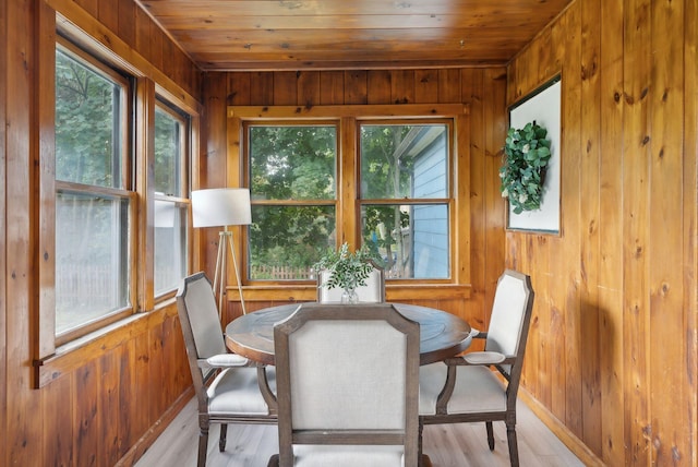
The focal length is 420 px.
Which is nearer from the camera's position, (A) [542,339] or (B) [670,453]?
(B) [670,453]

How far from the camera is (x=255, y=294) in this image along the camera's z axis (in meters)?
3.43

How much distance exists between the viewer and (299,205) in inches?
140

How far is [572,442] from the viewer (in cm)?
243

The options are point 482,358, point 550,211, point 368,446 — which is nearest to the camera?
point 368,446

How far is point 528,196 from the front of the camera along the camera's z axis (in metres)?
2.88

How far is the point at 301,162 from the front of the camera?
354 centimetres

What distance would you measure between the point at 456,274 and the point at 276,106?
2.03 metres

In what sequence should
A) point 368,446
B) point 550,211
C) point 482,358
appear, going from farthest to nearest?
point 550,211
point 482,358
point 368,446

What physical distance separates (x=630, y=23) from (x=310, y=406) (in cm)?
222

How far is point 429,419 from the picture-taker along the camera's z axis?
197 centimetres

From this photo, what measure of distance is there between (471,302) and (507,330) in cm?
129

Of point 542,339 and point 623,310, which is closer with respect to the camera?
point 623,310

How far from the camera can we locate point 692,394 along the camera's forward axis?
1616 millimetres

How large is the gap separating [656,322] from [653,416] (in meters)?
0.41

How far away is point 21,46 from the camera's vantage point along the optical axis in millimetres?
1541

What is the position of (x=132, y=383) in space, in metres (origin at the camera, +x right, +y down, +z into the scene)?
(-1.21, 0.84, 2.34)

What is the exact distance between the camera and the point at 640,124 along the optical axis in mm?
1896

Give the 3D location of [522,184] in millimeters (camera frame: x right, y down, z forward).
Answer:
(1210, -338, 2910)

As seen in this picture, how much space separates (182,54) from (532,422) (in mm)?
3573

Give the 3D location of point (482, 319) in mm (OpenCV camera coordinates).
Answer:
(1107, 709, 3467)

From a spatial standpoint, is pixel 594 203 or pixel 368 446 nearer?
pixel 368 446

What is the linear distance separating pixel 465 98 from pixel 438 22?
2.84ft
